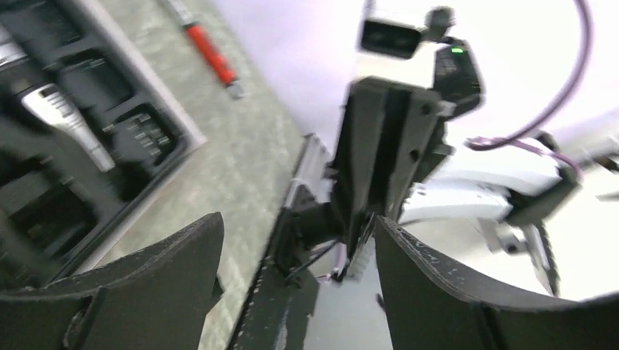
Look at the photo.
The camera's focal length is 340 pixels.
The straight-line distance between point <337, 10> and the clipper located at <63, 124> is 52 centimeters.
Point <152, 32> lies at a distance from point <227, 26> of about 22 centimeters.
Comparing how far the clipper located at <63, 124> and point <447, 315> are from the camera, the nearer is point <447, 315>.
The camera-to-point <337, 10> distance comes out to 64 centimeters.
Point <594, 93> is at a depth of 72 centimeters.
